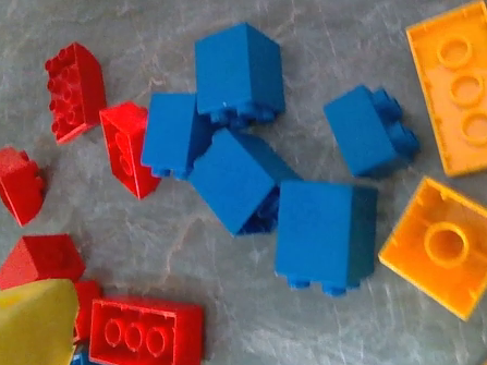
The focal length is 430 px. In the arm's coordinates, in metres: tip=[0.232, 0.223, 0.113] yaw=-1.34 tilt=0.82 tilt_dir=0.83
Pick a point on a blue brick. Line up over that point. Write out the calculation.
Blue brick: pixel (325, 233)
Going straight down, the gripper lands at: (379, 275)
Gap right in the image ≈ -0.026 m
Gap up in the image ≈ 0.013 m
Image right, in the arm's axes = (cos(yaw), sin(yaw)) = (cos(-1.34), sin(-1.34)) = (0.229, -0.973)
Image up, in the arm's axes = (-sin(yaw), cos(yaw)) = (0.973, 0.229)
Move = gap right × image right + gap up × image up = -0.026 × (0.229, -0.973) + 0.013 × (0.973, 0.229) = (0.007, 0.028) m
Target = tip + move = (0.232, 0.223) + (0.007, 0.028) = (0.239, 0.251) m
Distance to move = √(0.007² + 0.028²) = 0.029 m
Lined up before moving (within 0.02 m)? 0.029 ≥ 0.02, so no
